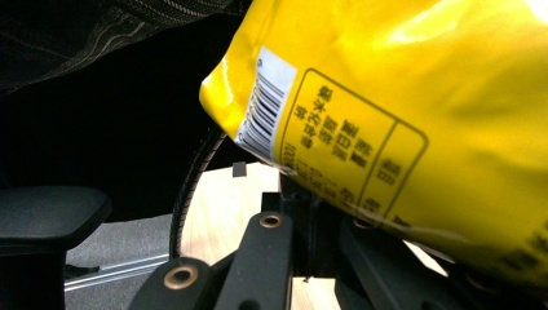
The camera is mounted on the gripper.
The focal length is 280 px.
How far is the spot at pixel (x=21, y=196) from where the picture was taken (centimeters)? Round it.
30 centimeters

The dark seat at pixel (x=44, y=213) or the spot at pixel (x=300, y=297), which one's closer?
the spot at pixel (x=300, y=297)

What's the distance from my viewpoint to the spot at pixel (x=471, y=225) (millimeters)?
50 millimeters

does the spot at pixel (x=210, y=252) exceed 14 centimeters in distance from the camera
yes

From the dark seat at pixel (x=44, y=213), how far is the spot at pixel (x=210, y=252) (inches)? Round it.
7 inches

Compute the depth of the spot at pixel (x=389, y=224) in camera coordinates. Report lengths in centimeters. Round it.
6 centimeters

